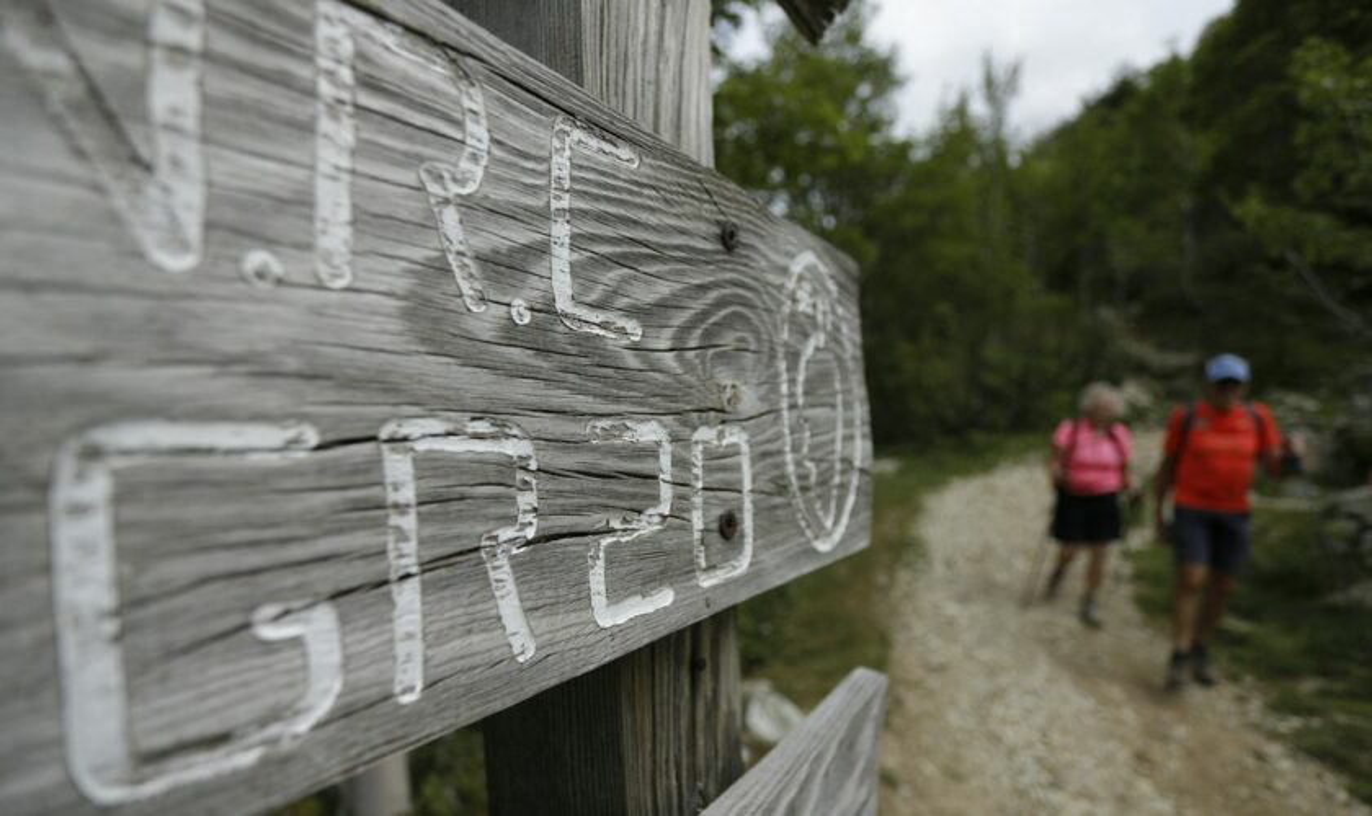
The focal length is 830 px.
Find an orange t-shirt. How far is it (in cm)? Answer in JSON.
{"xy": [1219, 454], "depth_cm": 423.1}
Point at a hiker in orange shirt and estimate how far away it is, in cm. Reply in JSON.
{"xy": [1211, 505], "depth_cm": 426.9}
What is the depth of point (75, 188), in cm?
106.4
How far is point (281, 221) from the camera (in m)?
1.14
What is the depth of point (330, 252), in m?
1.17
